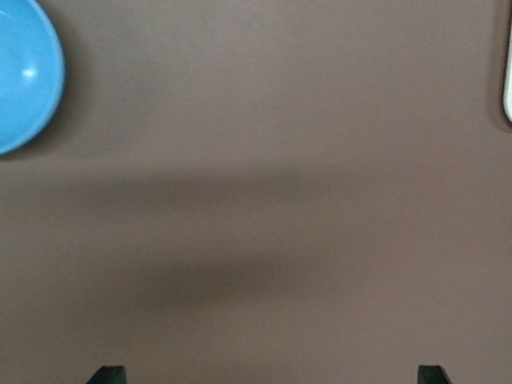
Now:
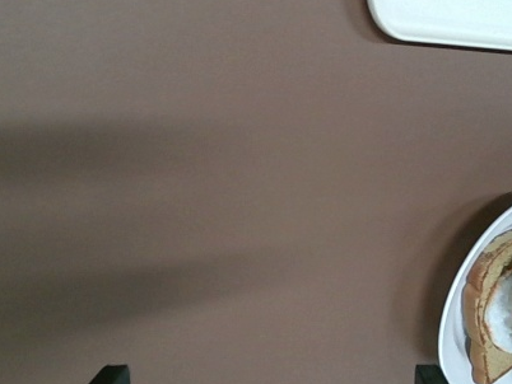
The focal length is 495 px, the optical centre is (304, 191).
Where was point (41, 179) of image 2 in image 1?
[295, 222]
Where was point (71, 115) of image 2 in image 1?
[314, 185]
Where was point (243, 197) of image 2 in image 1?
[412, 239]
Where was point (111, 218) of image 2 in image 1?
[330, 247]
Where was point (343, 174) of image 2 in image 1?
[483, 226]
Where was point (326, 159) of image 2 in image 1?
[471, 215]
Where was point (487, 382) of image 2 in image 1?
out of view
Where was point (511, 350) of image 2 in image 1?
out of view
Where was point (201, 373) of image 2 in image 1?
[377, 358]
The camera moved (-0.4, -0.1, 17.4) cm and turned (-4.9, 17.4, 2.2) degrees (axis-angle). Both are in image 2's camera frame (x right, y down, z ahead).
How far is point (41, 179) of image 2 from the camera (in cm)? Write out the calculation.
Match in image 1: (295, 222)
Lens distortion: small
With the camera's turn undone = (295, 222) rotated by (4.9, -17.4, -2.2) degrees = (139, 183)
Shift in x = 139 − 41 = 98 px
Pixels from centre = 139 − 304 = -165 px
Depth = (focal length × move right − pixels from centre × move ahead) / shift = (495 × (-0.4) − (-165) × 17.4) / 98 = (-198 − (-2871)) / 98 = 2673 / 98 = 27.3 cm
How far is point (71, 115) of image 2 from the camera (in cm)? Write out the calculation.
Match in image 1: (314, 185)
Lens distortion: small
With the camera's turn undone = (314, 185) rotated by (4.9, -17.4, -2.2) degrees = (158, 144)
Shift in x = 158 − 71 = 87 px
Pixels from centre = 158 − 304 = -146 px
Depth = (focal length × move right − pixels from centre × move ahead) / shift = (495 × (-0.4) − (-146) × 17.4) / 87 = (-198 − (-2540.4)) / 87 = 2342.4 / 87 = 26.9 cm
